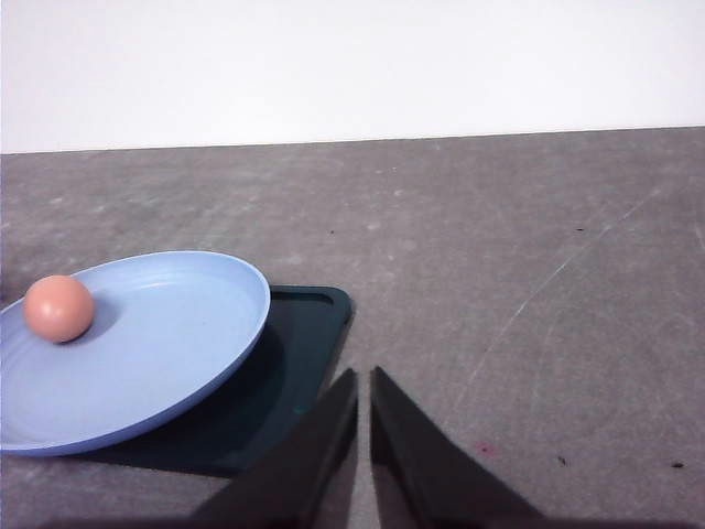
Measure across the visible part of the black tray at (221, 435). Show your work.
True span ≈ 16.3 cm
Edge pixels: (155, 468), (350, 299)
Apparent span = √((350 − 155)² + (468 − 299)²) = 258 px
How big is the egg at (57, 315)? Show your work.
True span ≈ 4.5 cm
Edge pixels: (57, 276), (57, 342)
Apparent span = 342 − 276 = 66 px
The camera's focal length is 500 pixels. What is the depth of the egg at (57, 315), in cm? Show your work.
Distance = focal length × true span ÷ apparent span = 500 × 4.5 ÷ 66 = 34.1 cm
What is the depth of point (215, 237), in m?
0.487
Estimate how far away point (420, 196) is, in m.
0.531
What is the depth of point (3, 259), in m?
0.484
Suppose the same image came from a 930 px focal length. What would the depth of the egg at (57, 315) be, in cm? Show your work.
Distance = focal length × true span ÷ apparent span = 930 × 4.5 ÷ 66 = 63.4 cm
